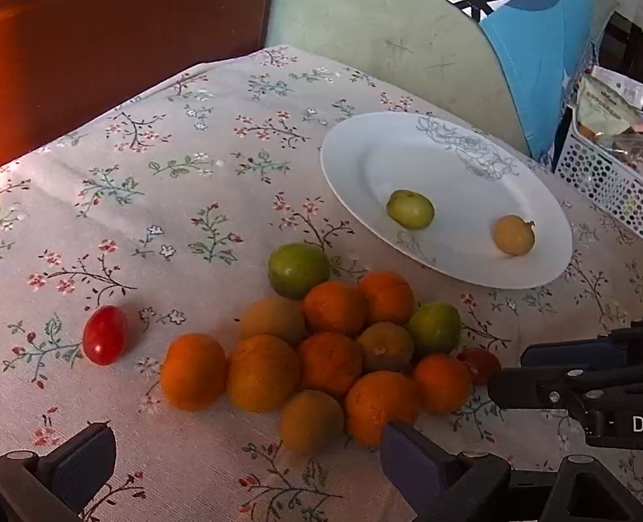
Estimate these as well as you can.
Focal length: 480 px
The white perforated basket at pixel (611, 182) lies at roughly 113.9cm from the camera.
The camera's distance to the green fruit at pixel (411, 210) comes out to 30.2cm.
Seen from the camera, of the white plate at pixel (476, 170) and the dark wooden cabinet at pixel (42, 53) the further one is the white plate.
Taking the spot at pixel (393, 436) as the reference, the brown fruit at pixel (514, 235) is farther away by 17.9cm.
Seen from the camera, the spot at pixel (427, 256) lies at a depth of 28.7cm.
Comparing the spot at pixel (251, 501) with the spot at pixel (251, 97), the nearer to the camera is the spot at pixel (251, 501).
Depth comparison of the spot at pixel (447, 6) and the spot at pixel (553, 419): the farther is the spot at pixel (447, 6).
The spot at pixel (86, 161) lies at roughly 30.3cm from the camera.
